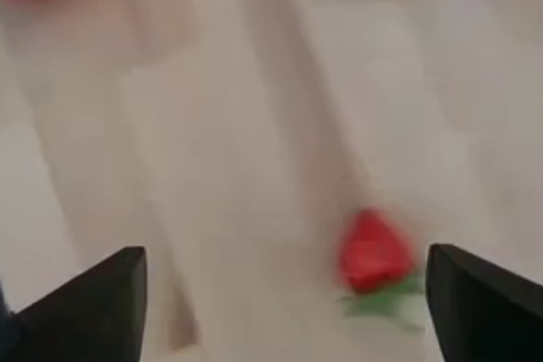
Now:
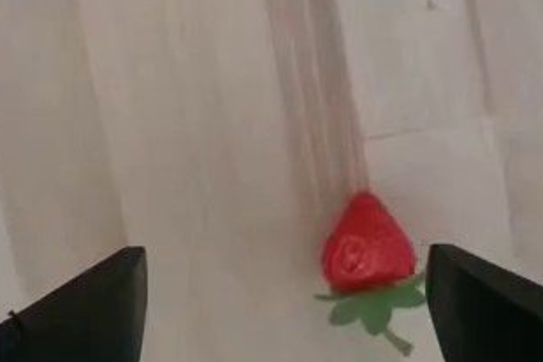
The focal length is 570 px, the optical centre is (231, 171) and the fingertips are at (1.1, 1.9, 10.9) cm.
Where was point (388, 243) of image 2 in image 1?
[390, 244]
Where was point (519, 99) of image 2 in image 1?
[475, 114]
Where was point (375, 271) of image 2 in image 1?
[381, 267]
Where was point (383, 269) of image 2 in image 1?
[389, 265]
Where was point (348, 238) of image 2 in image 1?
[356, 243]
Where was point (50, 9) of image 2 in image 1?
[99, 103]
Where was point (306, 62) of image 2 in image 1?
[300, 111]
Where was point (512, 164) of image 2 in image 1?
[481, 167]
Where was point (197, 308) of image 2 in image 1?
[242, 321]
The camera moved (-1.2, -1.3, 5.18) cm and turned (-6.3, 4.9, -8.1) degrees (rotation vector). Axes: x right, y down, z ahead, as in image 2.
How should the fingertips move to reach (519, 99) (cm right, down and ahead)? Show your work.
In image 1: (475, 114)
Lens distortion: small
Without the rotation = (475, 114) rotated by (6.3, -4.9, 8.1) degrees = (432, 84)
Shift in x = 432 - 519 = -87 px
Pixels from centre = 432 - 231 = 201 px
Depth = (focal length * move right - pixels from centre * move ahead) / shift = (570 * (-1.2) - 201 * 5.18) / (-87) = (-684 - 1041.18) / (-87) = -1725.18 / (-87) = 19.8 cm
Right of the camera = (x - centre x) * depth / focal length = (519 - 231) * 19.8 / 570 = 10.0 cm
Down from the camera = (y - centre y) * depth / focal length = (99 - 171) * 19.8 / 570 = -2.5 cm
Offset = (right, down, depth) - fingertips = (10.0, -2.5, 19.8) - (1.1, 1.9, 10.9) = (8.9, -4.4, 8.9) cm
Is that point where the fingertips would close? no
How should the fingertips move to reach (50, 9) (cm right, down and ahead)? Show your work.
In image 1: (99, 103)
Lens distortion: small
Without the rotation = (99, 103) rotated by (6.3, -4.9, 8.1) degrees = (59, 14)
Shift in x = 59 - 50 = 9 px, too small to triangulate
Estimated depth ≈ 21.2 cm
Right of the camera = (x - centre x) * depth / focal length = (50 - 231) * 21.2 / 570 = -6.7 cm
Down from the camera = (y - centre y) * depth / focal length = (9 - 171) * 21.2 / 570 = -6.0 cm
Offset = (right, down, depth) - fingertips = (-6.7, -6.0, 21.2) - (1.1, 1.9, 10.9) = (-7.8, -7.9, 10.3) cm
Is that point where the fingertips would close? no
